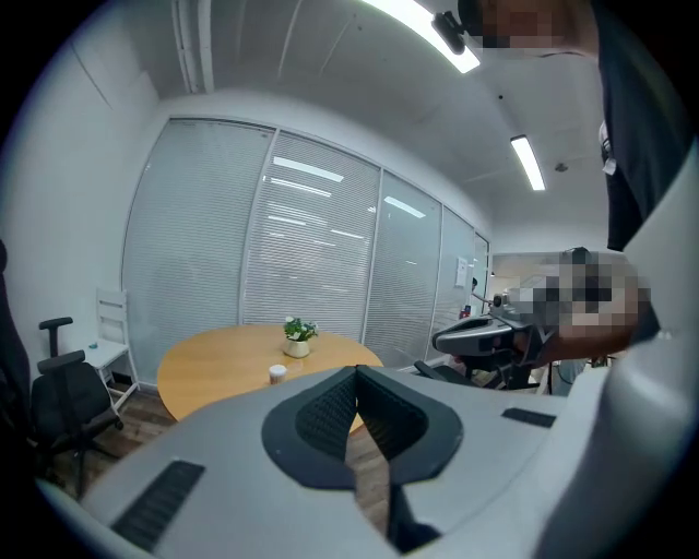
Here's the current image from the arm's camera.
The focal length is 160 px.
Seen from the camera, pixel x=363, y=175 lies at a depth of 148 cm.
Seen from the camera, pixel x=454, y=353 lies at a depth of 19 cm.
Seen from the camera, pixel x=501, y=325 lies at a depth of 17 cm.
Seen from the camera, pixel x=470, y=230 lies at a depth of 238 cm.
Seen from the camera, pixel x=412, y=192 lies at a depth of 176 cm.
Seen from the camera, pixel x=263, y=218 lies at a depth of 115 cm.
